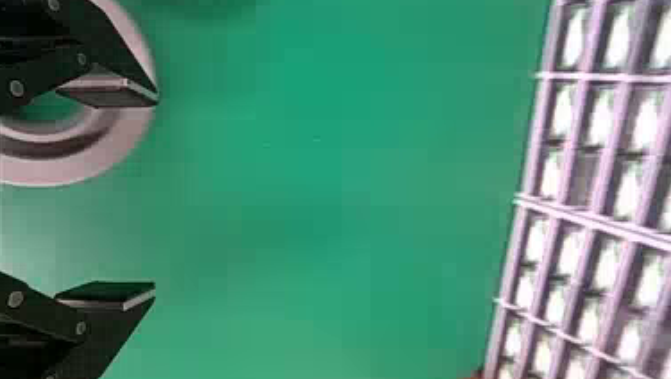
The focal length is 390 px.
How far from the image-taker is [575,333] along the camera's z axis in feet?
1.637

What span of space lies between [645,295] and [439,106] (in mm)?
312

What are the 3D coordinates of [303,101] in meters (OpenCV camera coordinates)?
(-0.026, -0.069, 0.303)

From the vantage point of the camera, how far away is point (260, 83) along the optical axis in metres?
0.278

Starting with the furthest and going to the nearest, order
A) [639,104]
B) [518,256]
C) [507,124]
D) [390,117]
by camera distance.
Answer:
[518,256], [507,124], [639,104], [390,117]

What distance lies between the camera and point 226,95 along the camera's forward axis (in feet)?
0.872

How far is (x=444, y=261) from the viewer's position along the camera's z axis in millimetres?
479

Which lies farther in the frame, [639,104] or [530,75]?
[530,75]

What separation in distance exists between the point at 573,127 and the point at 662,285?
0.194 meters

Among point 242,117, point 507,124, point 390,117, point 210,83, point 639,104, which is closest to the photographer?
point 210,83

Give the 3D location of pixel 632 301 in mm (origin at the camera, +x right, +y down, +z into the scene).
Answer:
(336, 127, 444)

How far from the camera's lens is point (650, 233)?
42.3 cm

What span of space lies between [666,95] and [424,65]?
0.814 ft

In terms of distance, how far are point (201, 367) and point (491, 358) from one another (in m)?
0.471

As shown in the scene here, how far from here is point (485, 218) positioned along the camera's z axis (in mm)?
509

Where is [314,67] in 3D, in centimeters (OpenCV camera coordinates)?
(-1.7, -9.5, 30.1)

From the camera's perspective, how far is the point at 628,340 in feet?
1.481

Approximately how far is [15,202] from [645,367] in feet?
2.010

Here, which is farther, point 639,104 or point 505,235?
point 505,235

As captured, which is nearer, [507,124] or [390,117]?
[390,117]

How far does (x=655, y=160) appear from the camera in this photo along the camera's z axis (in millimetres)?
411

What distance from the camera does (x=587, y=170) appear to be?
463mm

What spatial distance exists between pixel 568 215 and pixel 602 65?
17.8cm
